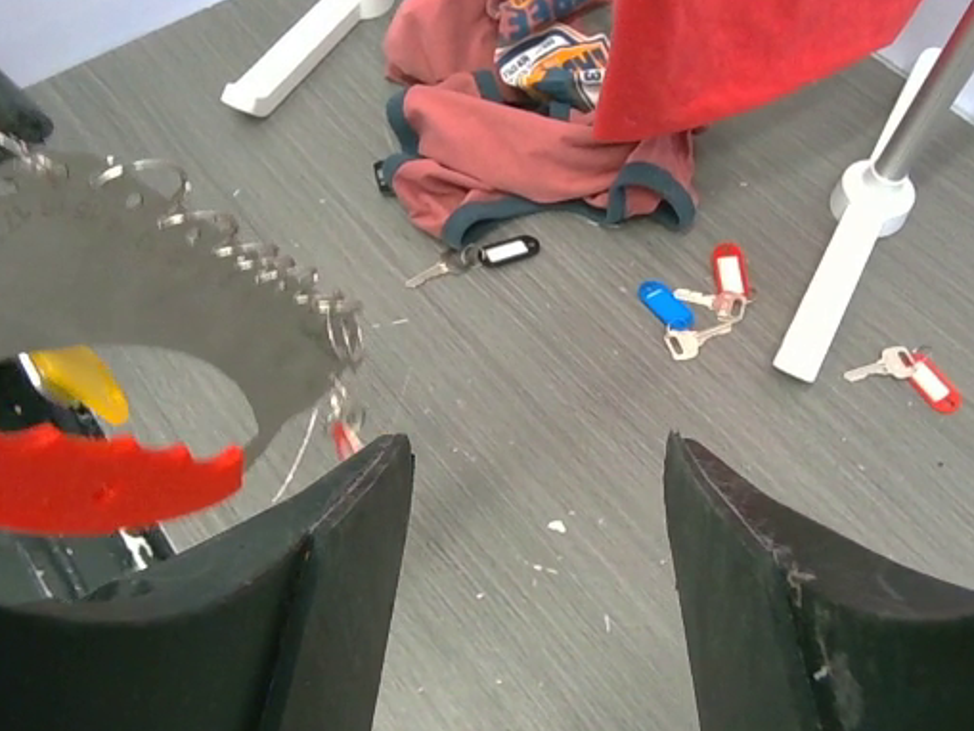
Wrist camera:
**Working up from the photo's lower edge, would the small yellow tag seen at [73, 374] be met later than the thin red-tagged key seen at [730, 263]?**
no

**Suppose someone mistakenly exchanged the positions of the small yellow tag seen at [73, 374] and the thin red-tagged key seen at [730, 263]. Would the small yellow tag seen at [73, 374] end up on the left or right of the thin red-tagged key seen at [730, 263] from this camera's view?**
right

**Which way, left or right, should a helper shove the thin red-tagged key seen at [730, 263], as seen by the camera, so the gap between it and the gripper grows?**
right

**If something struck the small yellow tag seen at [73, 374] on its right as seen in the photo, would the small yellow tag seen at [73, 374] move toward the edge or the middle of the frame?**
the edge

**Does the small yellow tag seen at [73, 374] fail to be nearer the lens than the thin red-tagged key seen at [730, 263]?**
no

